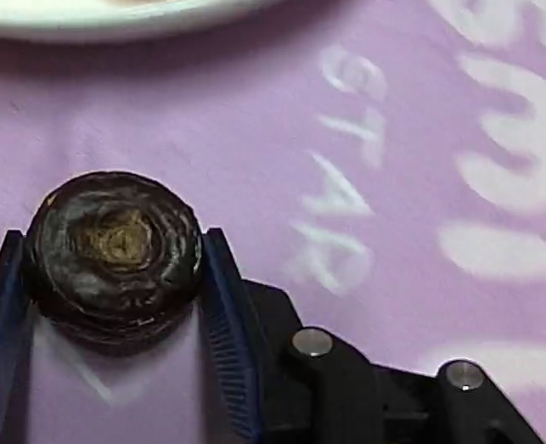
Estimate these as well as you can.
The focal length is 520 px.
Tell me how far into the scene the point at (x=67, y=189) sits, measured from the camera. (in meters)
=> 0.108 meters
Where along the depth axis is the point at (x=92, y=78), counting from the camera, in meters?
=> 0.157 meters
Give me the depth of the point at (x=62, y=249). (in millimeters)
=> 103 millimeters
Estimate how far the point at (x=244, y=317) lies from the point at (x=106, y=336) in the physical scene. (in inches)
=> 1.4 inches
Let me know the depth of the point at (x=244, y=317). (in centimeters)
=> 9.3 centimeters
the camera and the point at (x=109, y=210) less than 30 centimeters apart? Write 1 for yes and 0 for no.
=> 1
